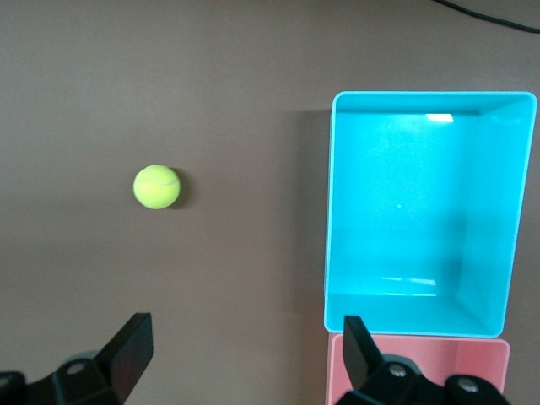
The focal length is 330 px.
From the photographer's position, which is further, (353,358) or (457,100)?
(457,100)

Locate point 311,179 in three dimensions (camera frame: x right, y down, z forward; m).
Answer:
(0.062, -0.039, 0.517)

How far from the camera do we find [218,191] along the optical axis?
528mm

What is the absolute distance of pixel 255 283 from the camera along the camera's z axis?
0.551 metres

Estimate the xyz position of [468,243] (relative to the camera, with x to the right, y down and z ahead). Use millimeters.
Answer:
(308, 62, 508)

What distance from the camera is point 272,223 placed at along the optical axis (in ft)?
1.745

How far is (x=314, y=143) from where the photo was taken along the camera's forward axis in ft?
1.665

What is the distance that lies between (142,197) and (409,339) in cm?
49.5

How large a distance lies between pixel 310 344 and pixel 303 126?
36.8 cm

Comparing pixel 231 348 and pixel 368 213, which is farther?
pixel 231 348

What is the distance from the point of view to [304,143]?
508 mm

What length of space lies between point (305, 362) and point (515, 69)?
1.868 feet

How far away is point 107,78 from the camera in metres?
0.506

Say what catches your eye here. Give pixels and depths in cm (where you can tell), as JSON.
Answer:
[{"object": "blue bin", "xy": [332, 211]}, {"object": "pink bin", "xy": [439, 356], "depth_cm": 55.5}, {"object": "tennis ball", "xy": [156, 186], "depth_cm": 47.8}]

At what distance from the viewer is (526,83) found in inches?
18.81

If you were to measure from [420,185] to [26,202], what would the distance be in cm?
64.9

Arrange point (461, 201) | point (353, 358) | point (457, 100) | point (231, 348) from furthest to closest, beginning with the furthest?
1. point (231, 348)
2. point (461, 201)
3. point (457, 100)
4. point (353, 358)

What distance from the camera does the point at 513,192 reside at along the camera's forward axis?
415 mm
